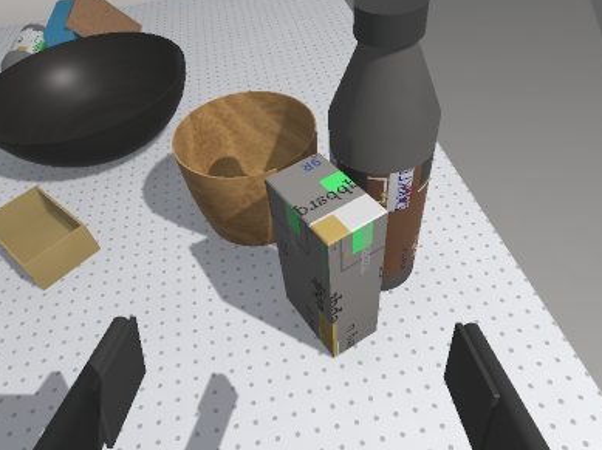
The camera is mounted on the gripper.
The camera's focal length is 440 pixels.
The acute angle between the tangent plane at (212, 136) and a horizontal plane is 86 deg.
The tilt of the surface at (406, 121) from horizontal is 67 deg.
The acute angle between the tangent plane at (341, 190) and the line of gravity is 90 deg.
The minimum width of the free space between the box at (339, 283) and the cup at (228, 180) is 0.04 m.
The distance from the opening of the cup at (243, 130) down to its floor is 0.07 m.
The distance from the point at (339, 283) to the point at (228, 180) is 0.10 m.
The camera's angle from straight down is 43 deg.
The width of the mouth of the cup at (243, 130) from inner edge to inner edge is 0.10 m.
